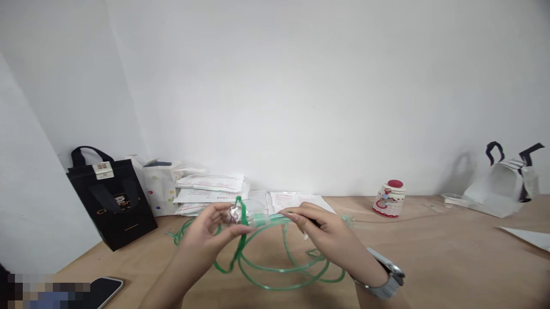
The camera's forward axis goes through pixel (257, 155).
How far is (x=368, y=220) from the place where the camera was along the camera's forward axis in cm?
49.8

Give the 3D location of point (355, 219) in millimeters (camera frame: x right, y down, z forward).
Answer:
(369, 318, 507)

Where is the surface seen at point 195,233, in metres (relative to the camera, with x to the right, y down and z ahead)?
(-0.077, 0.128, 0.168)

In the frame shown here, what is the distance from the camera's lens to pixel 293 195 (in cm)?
63.7

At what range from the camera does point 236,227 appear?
0.17 metres

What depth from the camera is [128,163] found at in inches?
14.81

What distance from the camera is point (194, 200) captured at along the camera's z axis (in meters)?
0.47

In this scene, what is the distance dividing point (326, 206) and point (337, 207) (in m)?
0.05

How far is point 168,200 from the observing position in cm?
50.4

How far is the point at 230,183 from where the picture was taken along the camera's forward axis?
530 mm

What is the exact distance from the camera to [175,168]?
1.614 ft

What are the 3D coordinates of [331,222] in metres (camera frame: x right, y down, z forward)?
(0.095, 0.112, 0.171)

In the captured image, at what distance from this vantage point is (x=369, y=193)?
66.0cm
